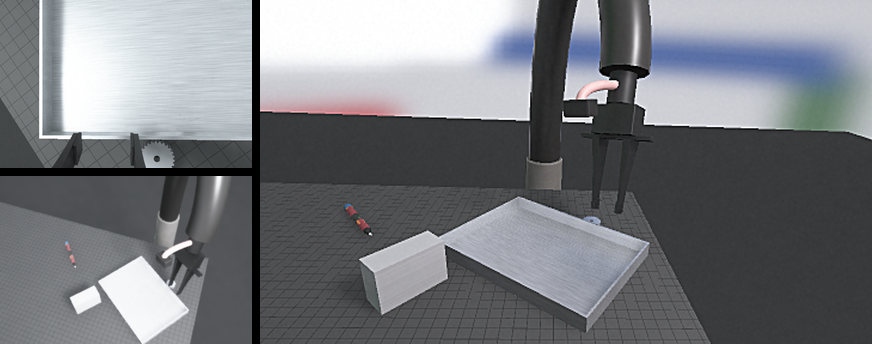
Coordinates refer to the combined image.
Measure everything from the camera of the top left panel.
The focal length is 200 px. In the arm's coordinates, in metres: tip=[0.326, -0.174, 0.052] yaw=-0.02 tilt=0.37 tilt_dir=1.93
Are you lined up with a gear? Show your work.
Gear: at (157, 162)
Spot straight below the gripper: (117, 129)
Error right in the picture ≈ 0.039 m
Error up in the picture ≈ -0.027 m
Picture right, in the arm's axes = (cos(yaw), sin(yaw)) = (cos(-0.02), sin(-0.02)) = (1.000, -0.020)
Picture up, in the arm's axes = (-sin(yaw), cos(yaw)) = (0.020, 1.000)
Move = error right · picture right + error up · picture up = 0.039 · (1.000, -0.020) + (-0.027) · (0.020, 1.000) = (0.038, -0.028) m
Target = tip + move = (0.326, -0.174) + (0.038, -0.028) = (0.364, -0.202) m
Length of the move = √(0.038² + (-0.028)²) = 0.047 m
Lined up (within 0.02 m)? 0.047 ≥ 0.02, so no
